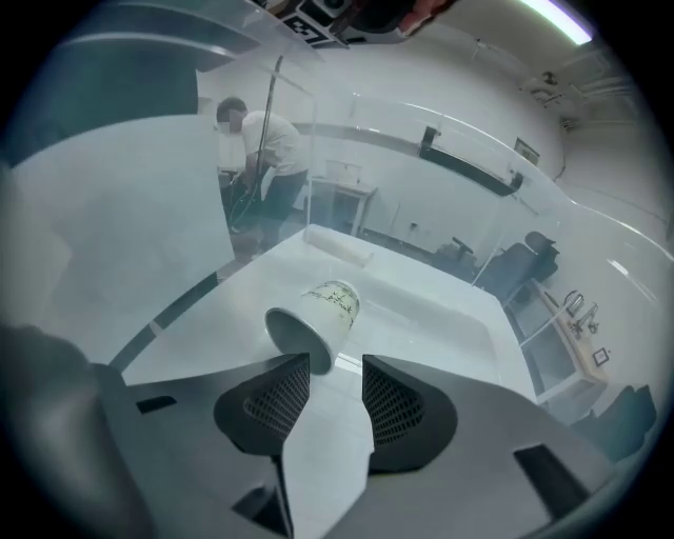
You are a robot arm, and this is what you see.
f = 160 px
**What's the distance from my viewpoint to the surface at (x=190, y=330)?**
41.8 cm

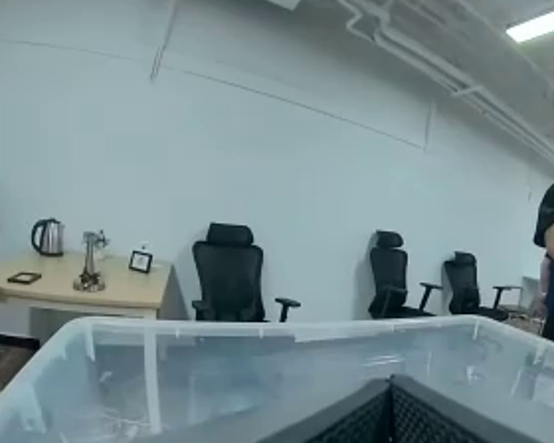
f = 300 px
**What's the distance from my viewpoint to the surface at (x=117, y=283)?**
153.5 cm

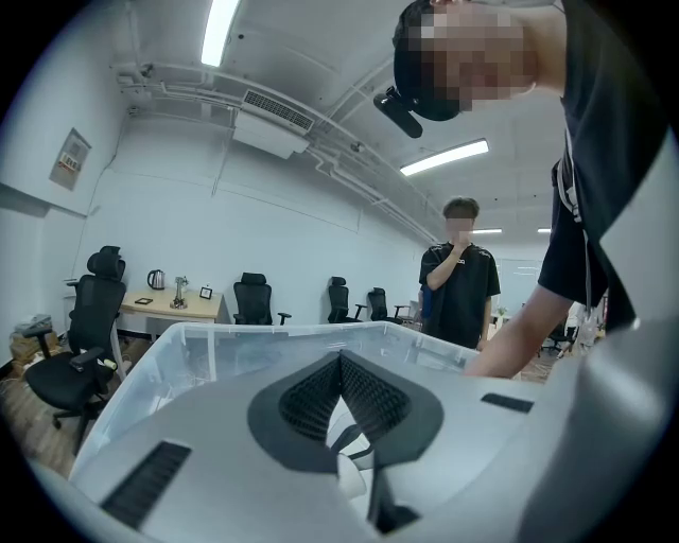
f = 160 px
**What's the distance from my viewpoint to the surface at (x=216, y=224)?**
178.6 cm

